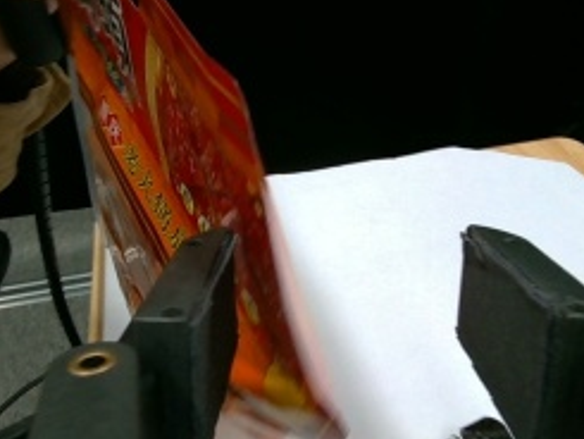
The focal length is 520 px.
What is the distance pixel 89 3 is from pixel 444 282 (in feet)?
1.15

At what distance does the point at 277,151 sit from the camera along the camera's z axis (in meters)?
1.37

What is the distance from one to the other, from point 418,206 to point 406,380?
0.692 feet

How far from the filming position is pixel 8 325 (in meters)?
1.28

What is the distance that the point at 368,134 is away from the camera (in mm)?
1411

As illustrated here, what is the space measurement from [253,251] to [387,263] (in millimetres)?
337

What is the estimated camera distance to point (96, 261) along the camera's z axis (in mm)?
469

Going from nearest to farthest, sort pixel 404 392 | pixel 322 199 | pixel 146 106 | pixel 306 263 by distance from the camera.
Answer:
pixel 146 106 → pixel 404 392 → pixel 306 263 → pixel 322 199

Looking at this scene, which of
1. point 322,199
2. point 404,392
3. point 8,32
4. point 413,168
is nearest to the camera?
point 8,32

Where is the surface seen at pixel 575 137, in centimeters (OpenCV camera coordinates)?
(82.8, -24.0, 149.0)

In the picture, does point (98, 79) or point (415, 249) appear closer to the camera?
point (98, 79)

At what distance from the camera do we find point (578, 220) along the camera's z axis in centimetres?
49.4

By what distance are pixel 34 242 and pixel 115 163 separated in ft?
5.00

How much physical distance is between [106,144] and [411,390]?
0.26 m

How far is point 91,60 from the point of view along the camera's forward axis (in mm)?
172

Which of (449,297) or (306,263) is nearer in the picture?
(449,297)

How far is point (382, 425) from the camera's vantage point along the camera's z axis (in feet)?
1.07

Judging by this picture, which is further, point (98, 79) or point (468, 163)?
point (468, 163)

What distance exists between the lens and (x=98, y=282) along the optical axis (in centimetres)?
44.5

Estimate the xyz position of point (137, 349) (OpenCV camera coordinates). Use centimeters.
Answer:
(-2.0, 1.7, 6.7)

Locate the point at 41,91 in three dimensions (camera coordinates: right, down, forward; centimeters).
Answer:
(-15.5, -7.9, 32.5)

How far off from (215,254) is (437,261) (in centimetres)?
39.1

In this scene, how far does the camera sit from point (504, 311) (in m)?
0.08
